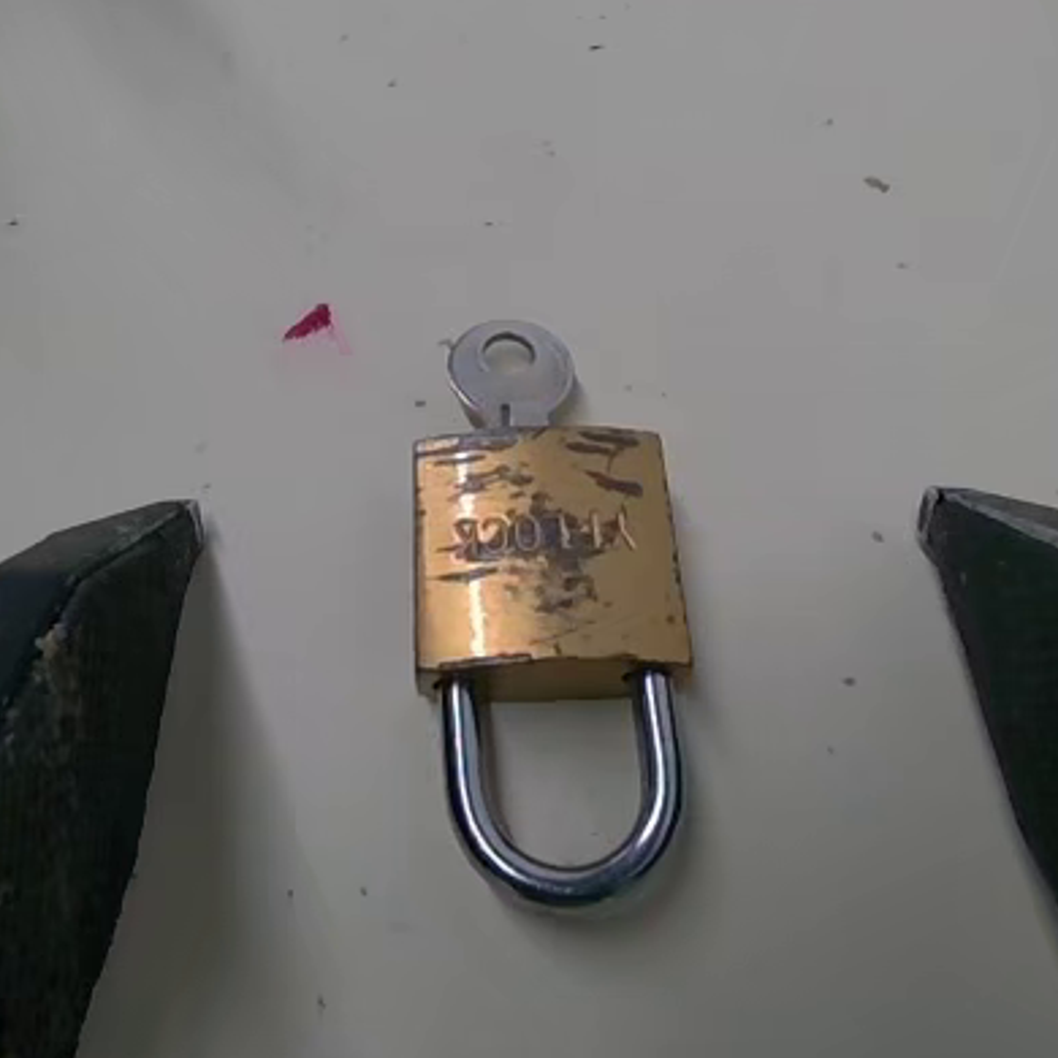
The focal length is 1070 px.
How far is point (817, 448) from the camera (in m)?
0.114
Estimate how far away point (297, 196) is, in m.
0.131
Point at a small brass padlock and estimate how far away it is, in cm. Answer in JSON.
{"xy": [552, 598], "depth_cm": 9.3}
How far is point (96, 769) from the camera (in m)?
0.075
